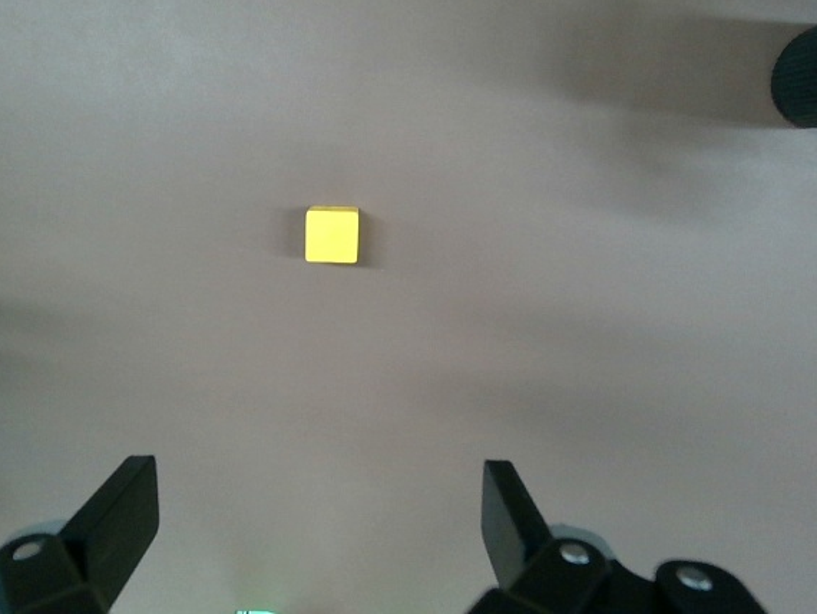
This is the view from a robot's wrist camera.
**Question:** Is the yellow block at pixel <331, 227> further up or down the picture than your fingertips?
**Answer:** The yellow block at pixel <331, 227> is further up in the picture.

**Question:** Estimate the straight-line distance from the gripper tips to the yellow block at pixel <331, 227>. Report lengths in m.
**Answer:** The gap is 0.378 meters.

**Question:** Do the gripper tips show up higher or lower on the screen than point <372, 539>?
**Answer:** The gripper tips are higher in the 2D image.

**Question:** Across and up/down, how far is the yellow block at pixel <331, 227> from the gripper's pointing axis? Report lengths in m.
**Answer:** Shift 0.014 meters to the left and 0.059 meters up.

